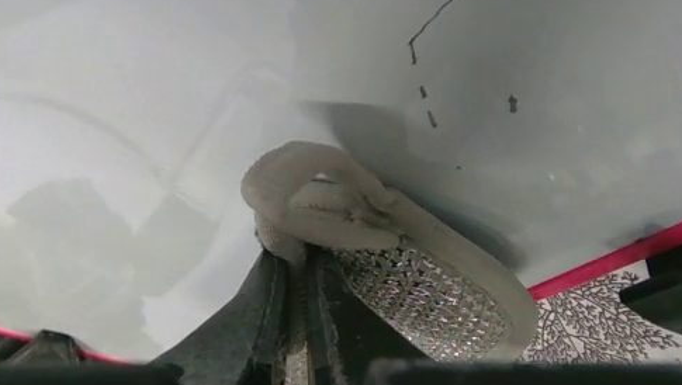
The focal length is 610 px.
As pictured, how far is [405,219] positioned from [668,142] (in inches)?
2.17

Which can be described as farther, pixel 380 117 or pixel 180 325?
pixel 180 325

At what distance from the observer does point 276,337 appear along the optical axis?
0.289 feet

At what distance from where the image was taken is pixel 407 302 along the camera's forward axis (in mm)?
152

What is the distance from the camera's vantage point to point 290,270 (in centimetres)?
12.2

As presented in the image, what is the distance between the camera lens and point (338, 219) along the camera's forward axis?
0.136 meters

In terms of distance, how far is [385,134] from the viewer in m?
0.137

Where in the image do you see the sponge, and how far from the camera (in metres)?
(418, 290), 0.150 metres

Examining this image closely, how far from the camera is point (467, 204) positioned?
151mm

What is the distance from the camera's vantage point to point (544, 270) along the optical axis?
16.4cm

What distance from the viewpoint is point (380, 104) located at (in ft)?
0.427

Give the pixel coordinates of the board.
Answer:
(123,2)

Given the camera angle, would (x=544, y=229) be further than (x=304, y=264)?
Yes

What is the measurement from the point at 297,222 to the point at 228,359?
5.6 centimetres

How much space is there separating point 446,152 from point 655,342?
0.087 m

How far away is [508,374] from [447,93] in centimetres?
9.5

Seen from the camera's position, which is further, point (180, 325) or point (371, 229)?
point (180, 325)

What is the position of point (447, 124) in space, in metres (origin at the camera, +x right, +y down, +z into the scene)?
(0.023, -0.015, 0.131)

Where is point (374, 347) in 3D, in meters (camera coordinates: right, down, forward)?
(0.004, 0.021, 0.083)
